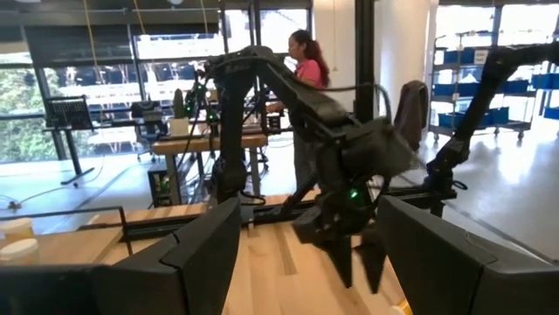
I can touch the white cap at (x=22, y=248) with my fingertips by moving 0.268 metres to the left, 0.121 metres down and 0.133 metres forward.
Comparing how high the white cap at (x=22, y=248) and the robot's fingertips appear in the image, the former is lower.
